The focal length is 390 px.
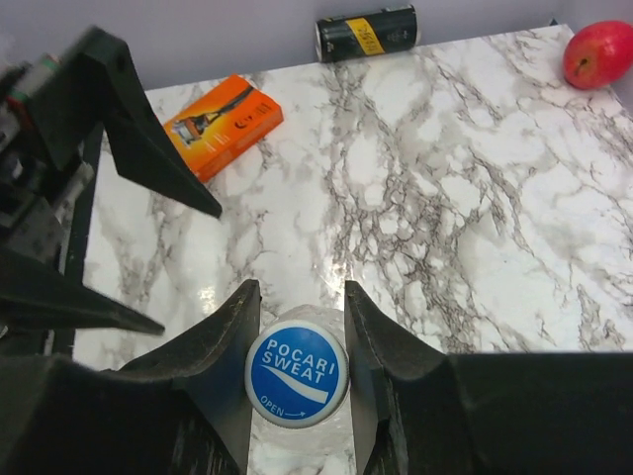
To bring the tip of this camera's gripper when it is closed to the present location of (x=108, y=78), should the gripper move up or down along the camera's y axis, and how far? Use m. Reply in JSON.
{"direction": "up", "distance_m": 0.102}

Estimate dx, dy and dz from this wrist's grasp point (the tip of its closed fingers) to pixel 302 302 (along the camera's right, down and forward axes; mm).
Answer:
(-12, 47, 266)

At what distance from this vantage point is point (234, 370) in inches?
3.89

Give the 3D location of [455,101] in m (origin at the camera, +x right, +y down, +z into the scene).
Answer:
(0.187, -0.189, 0.530)

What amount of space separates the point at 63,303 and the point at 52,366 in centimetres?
18.6

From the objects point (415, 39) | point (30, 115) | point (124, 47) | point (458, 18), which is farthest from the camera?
point (458, 18)

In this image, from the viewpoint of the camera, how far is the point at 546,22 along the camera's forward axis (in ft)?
2.012

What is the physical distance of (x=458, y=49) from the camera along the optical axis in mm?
575

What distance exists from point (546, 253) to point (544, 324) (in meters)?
0.080

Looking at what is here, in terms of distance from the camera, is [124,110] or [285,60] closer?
[124,110]

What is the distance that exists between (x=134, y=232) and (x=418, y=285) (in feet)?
1.118

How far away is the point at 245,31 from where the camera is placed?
562mm

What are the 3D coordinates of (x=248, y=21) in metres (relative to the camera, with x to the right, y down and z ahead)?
(-0.101, -0.312, 0.551)

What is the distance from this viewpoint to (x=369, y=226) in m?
0.451

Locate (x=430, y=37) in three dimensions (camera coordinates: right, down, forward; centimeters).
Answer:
(17.6, -31.9, 60.7)

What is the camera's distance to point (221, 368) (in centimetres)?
8.6

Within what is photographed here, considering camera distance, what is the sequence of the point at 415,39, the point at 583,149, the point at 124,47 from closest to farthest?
the point at 124,47 → the point at 583,149 → the point at 415,39

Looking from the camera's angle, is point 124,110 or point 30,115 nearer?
point 30,115

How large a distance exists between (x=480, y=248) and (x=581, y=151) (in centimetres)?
19.7

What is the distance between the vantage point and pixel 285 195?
47.8cm

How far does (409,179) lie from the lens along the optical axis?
1.563 feet

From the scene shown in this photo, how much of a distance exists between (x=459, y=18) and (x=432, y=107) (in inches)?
7.30

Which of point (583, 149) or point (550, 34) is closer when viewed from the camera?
point (583, 149)

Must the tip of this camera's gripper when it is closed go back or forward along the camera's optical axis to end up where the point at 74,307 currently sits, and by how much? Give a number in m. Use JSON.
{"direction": "forward", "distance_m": 0.050}

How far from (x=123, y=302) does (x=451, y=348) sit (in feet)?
1.162

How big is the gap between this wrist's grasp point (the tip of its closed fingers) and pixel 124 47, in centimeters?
16.0

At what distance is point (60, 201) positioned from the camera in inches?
8.81
